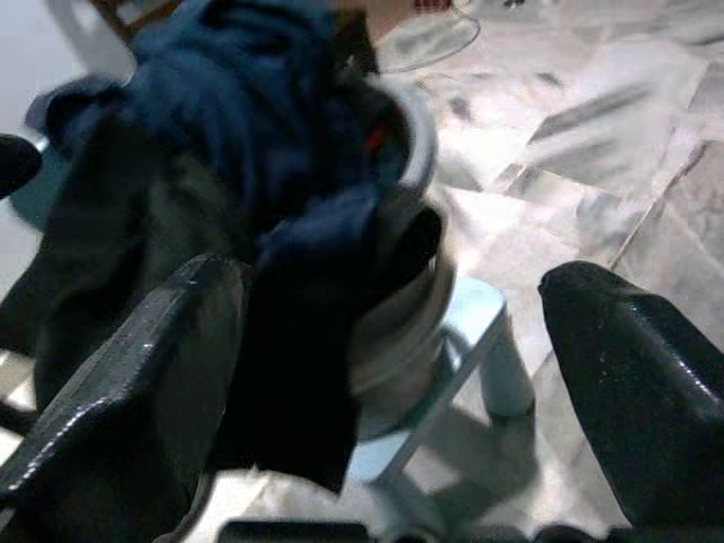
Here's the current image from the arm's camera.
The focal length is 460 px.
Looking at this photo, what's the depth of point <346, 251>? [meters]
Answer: roughly 0.246 meters
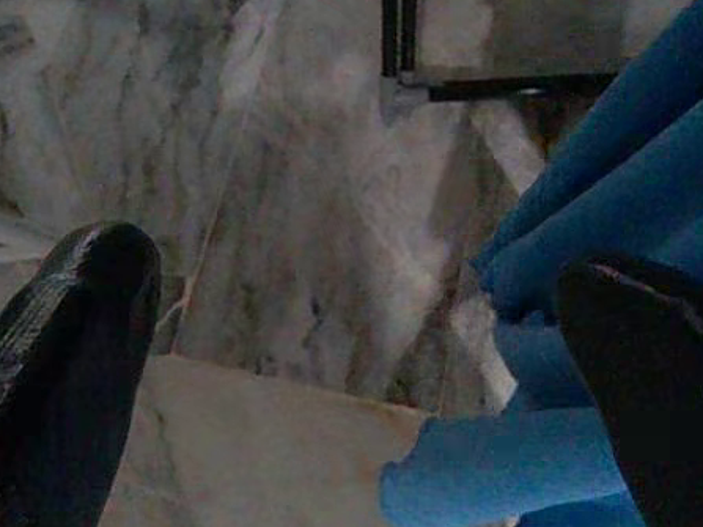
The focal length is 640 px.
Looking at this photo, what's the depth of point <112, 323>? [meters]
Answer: roughly 0.077 meters
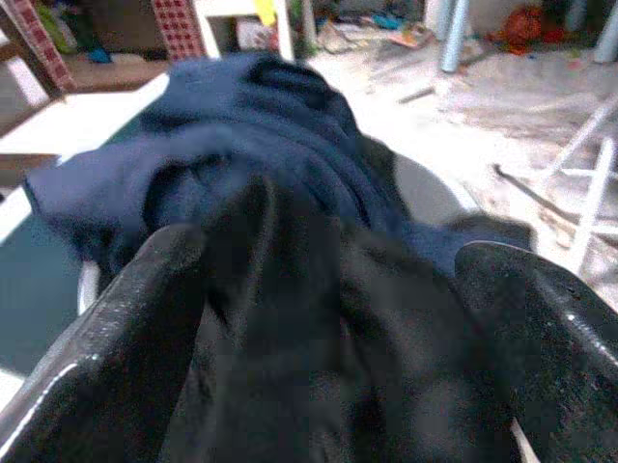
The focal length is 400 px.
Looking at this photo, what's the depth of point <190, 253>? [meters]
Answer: roughly 0.084 meters
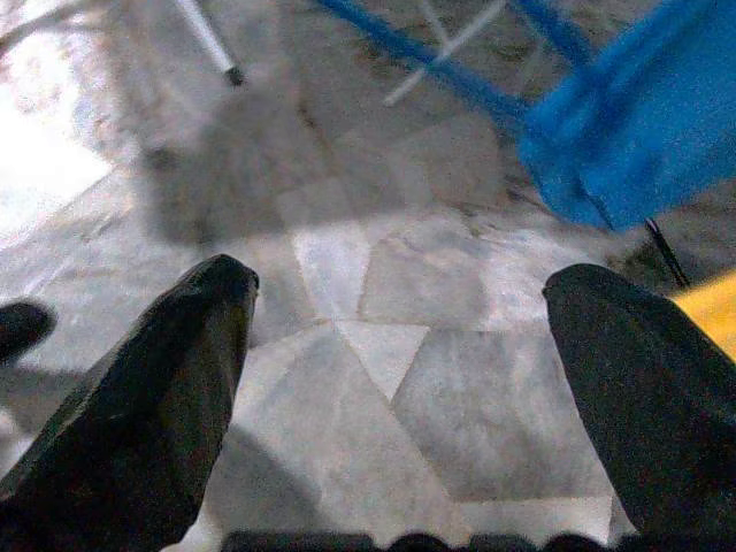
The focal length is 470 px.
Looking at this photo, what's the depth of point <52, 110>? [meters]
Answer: roughly 0.807 meters
